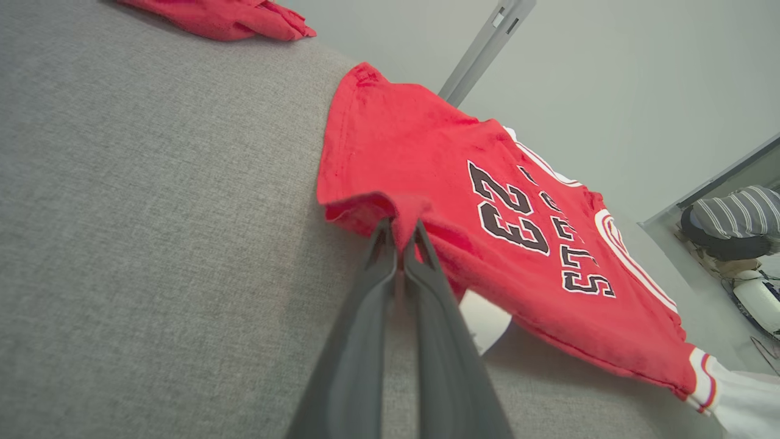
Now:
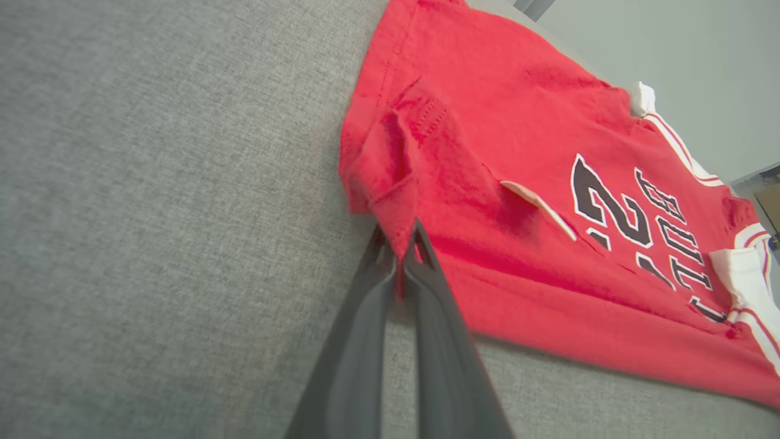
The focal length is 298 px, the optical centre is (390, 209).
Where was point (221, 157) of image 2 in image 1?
[170, 291]
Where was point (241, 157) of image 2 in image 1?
[188, 288]
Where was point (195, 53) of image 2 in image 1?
[147, 199]
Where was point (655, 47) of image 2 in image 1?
[556, 118]
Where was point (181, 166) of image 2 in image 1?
[135, 305]
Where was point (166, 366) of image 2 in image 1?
out of view
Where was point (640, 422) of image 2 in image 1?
out of view
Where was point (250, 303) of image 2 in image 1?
[198, 423]
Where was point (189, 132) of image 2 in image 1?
[141, 272]
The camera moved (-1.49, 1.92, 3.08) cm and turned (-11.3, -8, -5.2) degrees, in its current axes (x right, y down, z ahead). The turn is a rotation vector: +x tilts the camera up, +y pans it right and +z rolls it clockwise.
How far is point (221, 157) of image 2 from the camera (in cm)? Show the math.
Match in image 1: (170, 291)
Lens distortion: small
With the camera's turn undone = (170, 291) rotated by (11.3, 8, 5.2) degrees = (230, 210)
Disparity in y = 210 − 157 = 53 px
Pixels from centre = 210 − 209 = 1 px
Depth = (focal length × move down − pixels from centre × move ahead) / disparity = (298 × 1.92 − 1 × 3.08) / 53 = (572.16 − 3.08) / 53 = 569.08 / 53 = 10.7 cm
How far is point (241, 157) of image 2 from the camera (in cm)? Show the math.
Match in image 1: (188, 288)
Lens distortion: small
With the camera's turn undone = (188, 288) rotated by (11.3, 8, 5.2) degrees = (245, 209)
Disparity in y = 209 − 157 = 52 px
Pixels from centre = 209 − 209 = 0 px
Depth = (focal length × move down − pixels from centre × move ahead) / disparity = (298 × 1.92 − 0 × 3.08) / 52 = (572.16 − 0) / 52 = 572.16 / 52 = 11.0 cm
